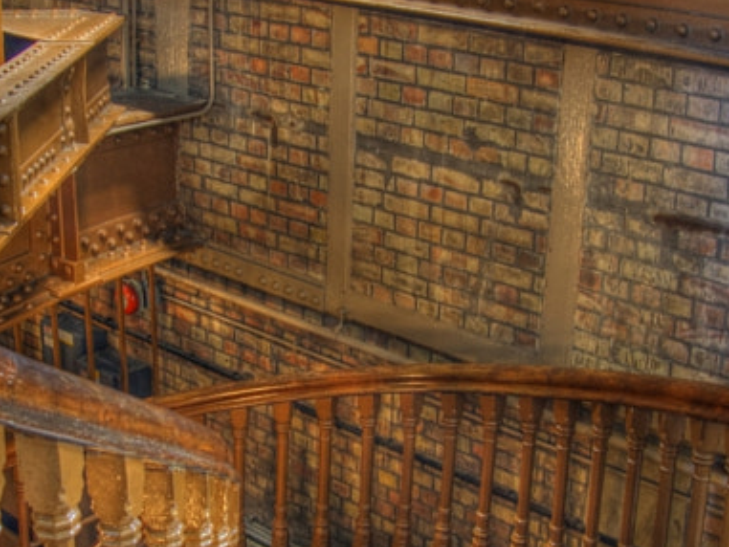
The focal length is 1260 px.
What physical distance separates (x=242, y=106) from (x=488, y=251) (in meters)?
1.84

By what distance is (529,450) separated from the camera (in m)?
3.79

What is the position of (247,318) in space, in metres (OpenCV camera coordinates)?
(-0.72, 0.28, 7.75)

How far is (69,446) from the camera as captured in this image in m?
1.78

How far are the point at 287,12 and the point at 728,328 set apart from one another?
9.64 feet

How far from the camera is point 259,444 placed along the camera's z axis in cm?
792

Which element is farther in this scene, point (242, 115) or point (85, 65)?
point (242, 115)

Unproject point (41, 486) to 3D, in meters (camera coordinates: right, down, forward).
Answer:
(-0.46, 0.30, 1.77)

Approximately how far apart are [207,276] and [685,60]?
11.6 feet

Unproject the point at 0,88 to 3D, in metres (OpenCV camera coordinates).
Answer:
(-1.38, -0.70, 4.71)

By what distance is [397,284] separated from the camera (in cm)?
689

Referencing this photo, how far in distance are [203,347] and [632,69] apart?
3593 millimetres

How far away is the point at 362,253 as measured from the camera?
6.98m

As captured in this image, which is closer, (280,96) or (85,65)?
(85,65)

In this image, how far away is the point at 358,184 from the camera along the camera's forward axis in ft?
22.7

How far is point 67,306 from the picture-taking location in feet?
29.3

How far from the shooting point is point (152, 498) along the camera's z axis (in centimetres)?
221

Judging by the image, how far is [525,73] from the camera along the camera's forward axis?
6.07 metres

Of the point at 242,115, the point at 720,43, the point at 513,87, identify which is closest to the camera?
the point at 720,43

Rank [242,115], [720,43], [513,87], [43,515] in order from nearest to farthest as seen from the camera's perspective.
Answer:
[43,515]
[720,43]
[513,87]
[242,115]

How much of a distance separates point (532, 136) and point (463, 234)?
2.17 ft

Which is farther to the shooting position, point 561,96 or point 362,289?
point 362,289

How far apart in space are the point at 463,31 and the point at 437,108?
0.42 meters
